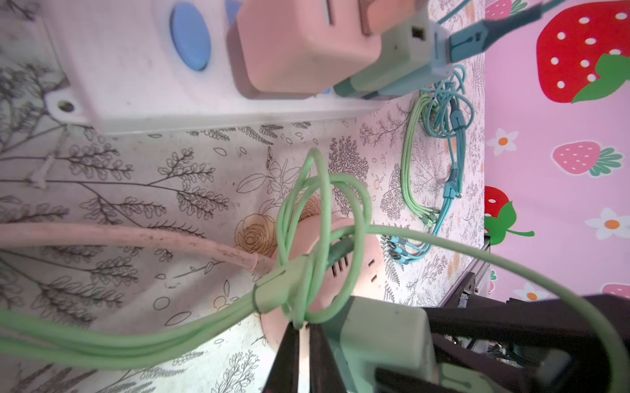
I'm wondering how far the surface at (217, 303) is from the surface at (183, 132).
Answer: About 3.3 inches.
Do you think the surface at (393, 246) or the surface at (236, 158) is closer to the camera?
Answer: The surface at (236, 158).
How distant is the surface at (128, 324) from the surface at (236, 158)?
Answer: About 3.4 inches.
Which sits in front relative to the camera, the surface at (128, 324) or the surface at (450, 69)?
Answer: The surface at (128, 324).
Is the surface at (217, 303) more remote from the camera than the surface at (522, 332)? Yes or no?
Answer: Yes.
